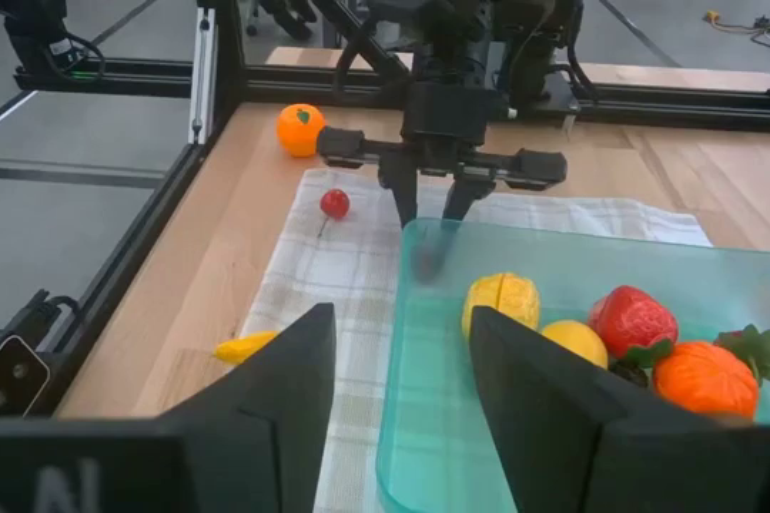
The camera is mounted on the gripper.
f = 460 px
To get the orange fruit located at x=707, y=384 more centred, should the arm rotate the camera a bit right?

yes

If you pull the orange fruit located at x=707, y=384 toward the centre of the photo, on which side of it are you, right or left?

left

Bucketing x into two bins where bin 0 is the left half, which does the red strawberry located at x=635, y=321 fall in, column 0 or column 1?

column 1

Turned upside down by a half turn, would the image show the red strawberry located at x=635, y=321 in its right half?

no

